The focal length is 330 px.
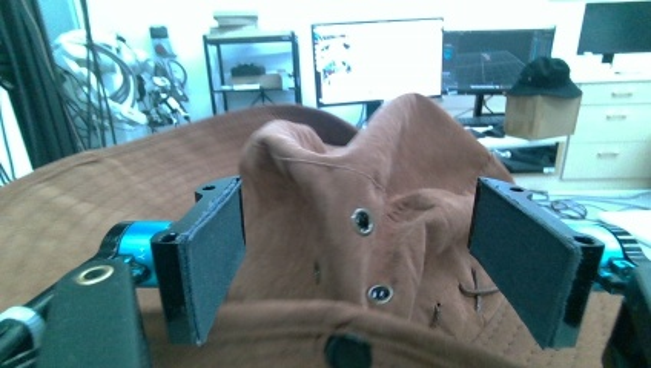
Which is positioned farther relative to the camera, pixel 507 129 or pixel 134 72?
pixel 134 72

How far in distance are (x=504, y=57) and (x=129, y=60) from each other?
2.513 metres

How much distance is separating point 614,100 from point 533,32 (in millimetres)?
1317

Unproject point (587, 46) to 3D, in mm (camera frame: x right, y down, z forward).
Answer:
(1959, -1031, 2476)

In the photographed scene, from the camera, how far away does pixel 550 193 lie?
8.523 feet

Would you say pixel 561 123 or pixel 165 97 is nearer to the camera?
pixel 561 123

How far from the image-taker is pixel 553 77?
1.320m

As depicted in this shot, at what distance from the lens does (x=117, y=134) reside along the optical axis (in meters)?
2.335

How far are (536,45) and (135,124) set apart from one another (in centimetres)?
246.6

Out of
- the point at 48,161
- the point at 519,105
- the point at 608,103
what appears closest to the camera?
the point at 48,161

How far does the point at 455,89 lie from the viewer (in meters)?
1.702

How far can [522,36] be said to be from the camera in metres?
1.565

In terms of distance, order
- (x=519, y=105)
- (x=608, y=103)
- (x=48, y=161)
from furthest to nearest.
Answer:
1. (x=608, y=103)
2. (x=519, y=105)
3. (x=48, y=161)

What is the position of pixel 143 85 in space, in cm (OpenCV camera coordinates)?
(-140.2, -76.4, 254.9)

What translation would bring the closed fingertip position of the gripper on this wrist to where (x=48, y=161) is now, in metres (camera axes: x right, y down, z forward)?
(-0.734, -0.066, 0.750)

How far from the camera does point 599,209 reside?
2.320 meters

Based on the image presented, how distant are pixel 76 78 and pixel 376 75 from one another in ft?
5.905

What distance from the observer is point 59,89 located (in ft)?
2.794

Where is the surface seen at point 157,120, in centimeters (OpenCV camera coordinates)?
(-125.9, -47.8, 248.2)

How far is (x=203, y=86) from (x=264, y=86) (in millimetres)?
573

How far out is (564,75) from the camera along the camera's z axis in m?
1.326

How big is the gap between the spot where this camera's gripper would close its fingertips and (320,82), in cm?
152.6

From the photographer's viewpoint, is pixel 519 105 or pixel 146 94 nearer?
pixel 519 105

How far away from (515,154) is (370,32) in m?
1.770

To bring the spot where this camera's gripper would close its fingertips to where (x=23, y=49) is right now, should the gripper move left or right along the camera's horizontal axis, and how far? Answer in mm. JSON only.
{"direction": "left", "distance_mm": 711}

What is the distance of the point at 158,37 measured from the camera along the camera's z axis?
9.231 ft
